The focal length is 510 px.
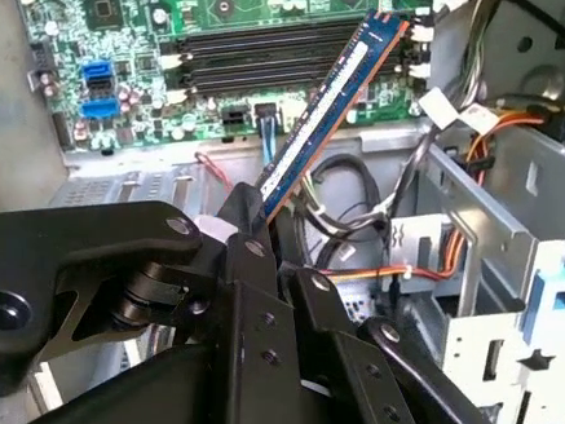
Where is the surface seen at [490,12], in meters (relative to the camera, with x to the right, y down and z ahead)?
(0.123, -0.118, 0.321)

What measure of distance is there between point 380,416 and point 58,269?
0.183ft

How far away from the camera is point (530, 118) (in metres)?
0.32

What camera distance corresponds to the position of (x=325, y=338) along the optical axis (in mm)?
102

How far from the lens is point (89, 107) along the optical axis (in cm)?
32.2

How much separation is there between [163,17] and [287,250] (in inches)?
8.62

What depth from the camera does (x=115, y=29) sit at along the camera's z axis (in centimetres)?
30.6

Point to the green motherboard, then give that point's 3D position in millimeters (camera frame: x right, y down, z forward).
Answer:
(119, 18), at (-98, -116, 304)

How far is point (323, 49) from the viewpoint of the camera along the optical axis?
322mm

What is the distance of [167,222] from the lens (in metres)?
0.11

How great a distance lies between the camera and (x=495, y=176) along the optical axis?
360 millimetres

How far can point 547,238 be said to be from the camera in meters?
0.31

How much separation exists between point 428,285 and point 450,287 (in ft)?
0.06

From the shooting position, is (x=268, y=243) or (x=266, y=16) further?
(x=266, y=16)

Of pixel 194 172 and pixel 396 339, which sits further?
pixel 194 172

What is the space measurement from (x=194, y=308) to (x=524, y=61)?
1.057 ft

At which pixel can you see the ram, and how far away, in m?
(331, 102), 0.142 m

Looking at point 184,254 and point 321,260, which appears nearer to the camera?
point 184,254

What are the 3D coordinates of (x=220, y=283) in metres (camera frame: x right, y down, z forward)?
(-0.013, 0.016, 0.109)
